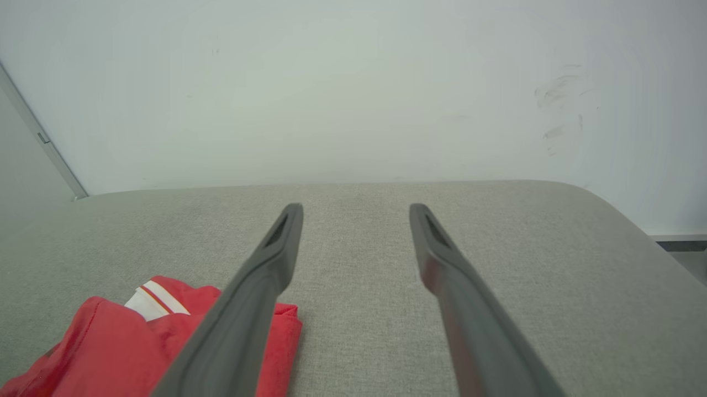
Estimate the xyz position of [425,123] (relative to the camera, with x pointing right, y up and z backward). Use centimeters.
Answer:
(16.8, 16.3, -61.7)

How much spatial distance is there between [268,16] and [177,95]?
1.026 feet

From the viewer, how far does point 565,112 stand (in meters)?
0.565

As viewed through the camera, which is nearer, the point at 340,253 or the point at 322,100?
the point at 340,253

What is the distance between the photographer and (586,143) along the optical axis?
1.940 feet

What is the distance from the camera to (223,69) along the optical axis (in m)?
0.612

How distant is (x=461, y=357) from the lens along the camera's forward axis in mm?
62

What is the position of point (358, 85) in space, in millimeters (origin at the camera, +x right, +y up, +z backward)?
(13, 240, -593)

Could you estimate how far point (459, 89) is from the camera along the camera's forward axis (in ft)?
1.876

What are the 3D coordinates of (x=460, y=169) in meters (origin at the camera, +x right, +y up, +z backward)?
(0.268, 0.061, -0.665)

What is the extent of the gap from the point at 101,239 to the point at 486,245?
0.574 meters

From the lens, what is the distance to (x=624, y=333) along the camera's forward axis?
22.6 centimetres

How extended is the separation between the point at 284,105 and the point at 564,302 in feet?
2.031

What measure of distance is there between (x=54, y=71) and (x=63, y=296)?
72.7cm

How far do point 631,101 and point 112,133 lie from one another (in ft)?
4.237

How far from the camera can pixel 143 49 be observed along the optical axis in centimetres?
61.2

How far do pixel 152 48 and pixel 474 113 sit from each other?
0.753 m

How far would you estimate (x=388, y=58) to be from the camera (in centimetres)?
55.8

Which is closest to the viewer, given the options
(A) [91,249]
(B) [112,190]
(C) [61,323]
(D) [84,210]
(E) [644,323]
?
(E) [644,323]

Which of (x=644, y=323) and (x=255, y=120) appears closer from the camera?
(x=644, y=323)

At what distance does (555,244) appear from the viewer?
32.3 centimetres

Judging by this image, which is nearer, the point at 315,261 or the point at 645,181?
the point at 315,261

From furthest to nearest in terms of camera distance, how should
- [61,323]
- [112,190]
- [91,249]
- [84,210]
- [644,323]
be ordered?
[112,190] > [84,210] > [91,249] > [61,323] > [644,323]
